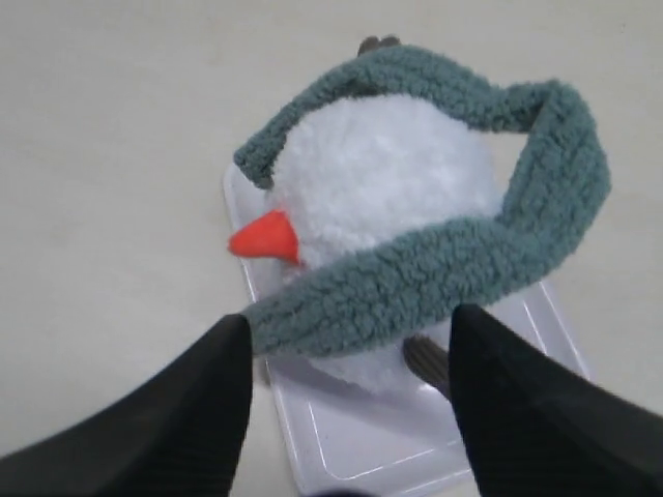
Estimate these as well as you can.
Question: I need the actual distance from point (126, 53) to point (473, 382), not the on-screen one. Roughly is fine.
Answer: 17 in

Question: farther from camera: point (229, 448) than point (126, 53)?
Answer: No.

Question: What's the z-distance of point (473, 382) from the camera? Roughly is fine.
Answer: Approximately 4 in.

Question: Need to know the nearer one: point (601, 232) or point (542, 153).
Answer: The nearer one is point (542, 153).

